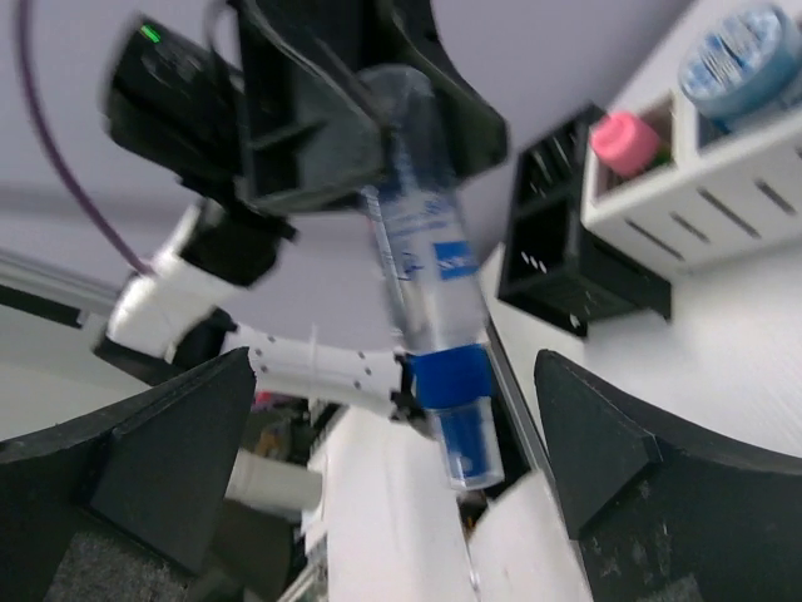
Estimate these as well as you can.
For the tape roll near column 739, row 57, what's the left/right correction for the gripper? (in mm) For the tape roll near column 739, row 57: 206mm right.
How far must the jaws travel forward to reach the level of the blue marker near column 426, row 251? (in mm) 19mm in the pointing direction.
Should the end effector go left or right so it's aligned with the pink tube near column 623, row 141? Easy: right.
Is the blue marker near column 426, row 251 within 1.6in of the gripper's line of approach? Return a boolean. True
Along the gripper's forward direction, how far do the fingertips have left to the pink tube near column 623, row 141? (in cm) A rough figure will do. Roughly 26cm ahead of the tips.
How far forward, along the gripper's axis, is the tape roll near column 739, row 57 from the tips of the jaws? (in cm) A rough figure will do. Roughly 23cm ahead of the tips.
